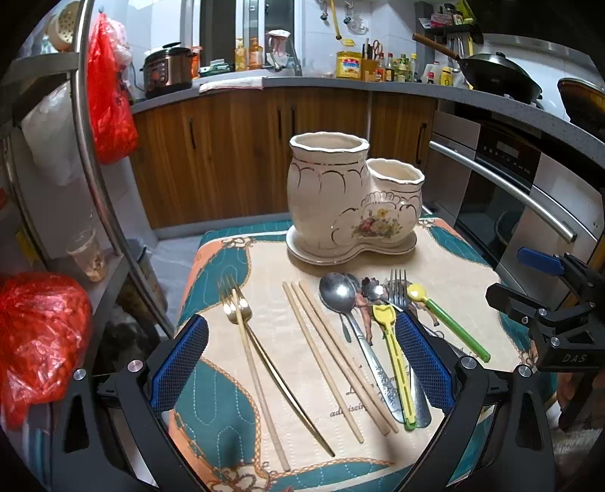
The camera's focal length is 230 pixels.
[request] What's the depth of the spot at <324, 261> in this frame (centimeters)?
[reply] ~27.6 cm.
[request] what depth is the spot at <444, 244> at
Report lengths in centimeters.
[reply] ~32.8 cm.
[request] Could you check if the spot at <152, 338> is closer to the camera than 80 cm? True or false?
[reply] True.
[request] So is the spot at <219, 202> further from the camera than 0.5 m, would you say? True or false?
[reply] True.
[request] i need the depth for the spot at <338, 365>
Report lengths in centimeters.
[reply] ~19.1 cm.
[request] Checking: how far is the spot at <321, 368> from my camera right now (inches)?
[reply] ~7.5 in.
